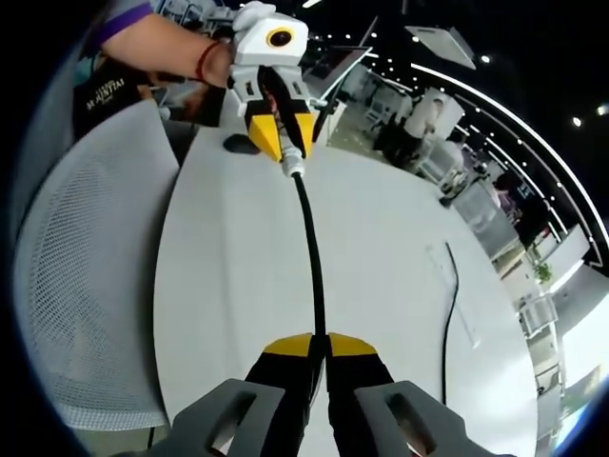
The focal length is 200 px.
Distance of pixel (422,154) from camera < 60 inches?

Nope.

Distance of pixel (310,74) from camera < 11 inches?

Nope.

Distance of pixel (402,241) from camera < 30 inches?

Yep.

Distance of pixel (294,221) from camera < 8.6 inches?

Nope.

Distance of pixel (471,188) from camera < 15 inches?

Nope.

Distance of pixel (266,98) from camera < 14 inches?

Yep.

